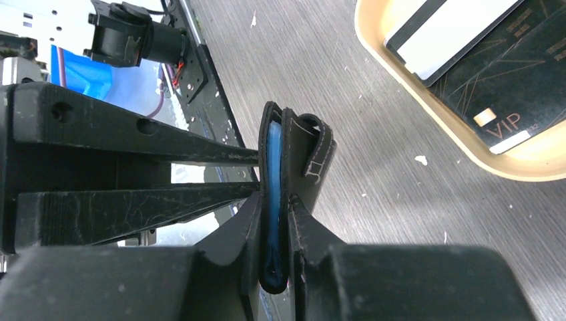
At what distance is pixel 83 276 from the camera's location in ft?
0.105

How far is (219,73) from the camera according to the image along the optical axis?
438mm

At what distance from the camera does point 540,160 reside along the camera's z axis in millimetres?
182

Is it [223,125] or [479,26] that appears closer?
[479,26]

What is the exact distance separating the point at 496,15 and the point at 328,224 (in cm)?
22.1

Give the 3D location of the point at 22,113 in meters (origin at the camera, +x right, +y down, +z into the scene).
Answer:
(-0.089, -0.017, 0.098)

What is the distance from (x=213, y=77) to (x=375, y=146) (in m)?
0.287

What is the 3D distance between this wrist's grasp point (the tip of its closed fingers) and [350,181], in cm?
15.7

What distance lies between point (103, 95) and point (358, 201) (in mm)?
806

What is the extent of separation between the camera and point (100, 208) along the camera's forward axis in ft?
0.366

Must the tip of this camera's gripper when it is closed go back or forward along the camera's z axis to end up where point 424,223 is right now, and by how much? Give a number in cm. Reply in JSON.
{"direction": "forward", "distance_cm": 9.1}

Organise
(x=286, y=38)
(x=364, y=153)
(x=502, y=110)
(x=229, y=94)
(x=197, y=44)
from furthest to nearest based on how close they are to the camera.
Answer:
(x=197, y=44)
(x=229, y=94)
(x=286, y=38)
(x=364, y=153)
(x=502, y=110)

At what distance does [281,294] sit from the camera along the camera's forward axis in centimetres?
35.6

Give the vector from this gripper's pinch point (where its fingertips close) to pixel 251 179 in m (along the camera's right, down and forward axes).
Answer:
(-0.035, 0.003, 0.243)

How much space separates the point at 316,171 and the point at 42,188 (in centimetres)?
11.2

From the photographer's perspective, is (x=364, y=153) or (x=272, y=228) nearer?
(x=272, y=228)

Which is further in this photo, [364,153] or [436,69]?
[364,153]

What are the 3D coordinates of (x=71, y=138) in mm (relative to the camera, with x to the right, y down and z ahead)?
(-77, -9, 105)

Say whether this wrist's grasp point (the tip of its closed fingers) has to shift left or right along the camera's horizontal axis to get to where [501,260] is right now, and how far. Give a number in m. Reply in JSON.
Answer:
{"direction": "right", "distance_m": 0.029}

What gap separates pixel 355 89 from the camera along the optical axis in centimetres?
28.2

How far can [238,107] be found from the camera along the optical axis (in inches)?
16.07

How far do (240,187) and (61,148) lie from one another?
0.080 metres

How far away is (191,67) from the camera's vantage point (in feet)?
1.561

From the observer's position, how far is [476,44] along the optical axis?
20.1cm

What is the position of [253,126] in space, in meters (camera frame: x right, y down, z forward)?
(-0.034, -0.050, 0.385)

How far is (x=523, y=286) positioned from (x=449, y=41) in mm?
179

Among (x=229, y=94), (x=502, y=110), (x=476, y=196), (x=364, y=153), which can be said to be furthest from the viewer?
(x=229, y=94)
